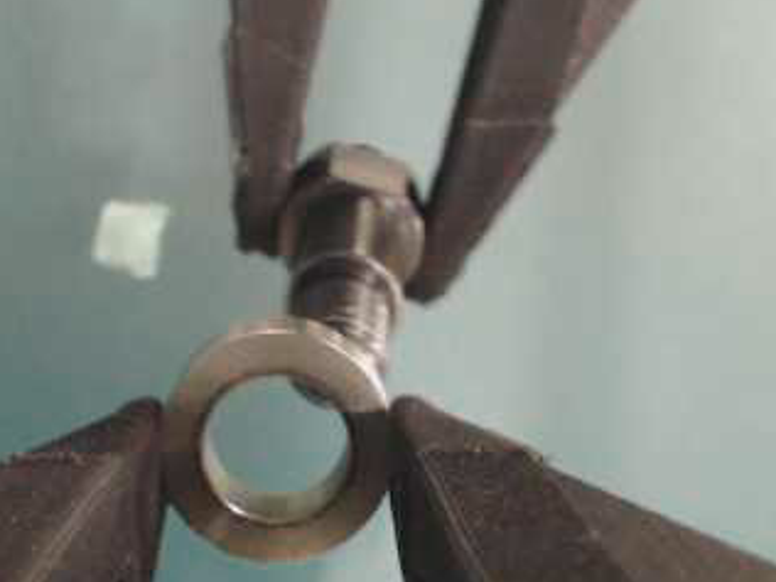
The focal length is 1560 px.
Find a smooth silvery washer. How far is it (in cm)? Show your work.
Location: (273, 526)
Edge pixels: (276, 318), (276, 558)
Apparent size = 558 - 318 = 240 px
Actual size ≈ 2.5 cm
Depth = focal length * actual size / apparent size = 1560 * 2.5 / 240 = 16.2 cm
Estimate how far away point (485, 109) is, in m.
0.153
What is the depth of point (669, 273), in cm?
28.4
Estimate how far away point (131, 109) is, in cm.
26.2
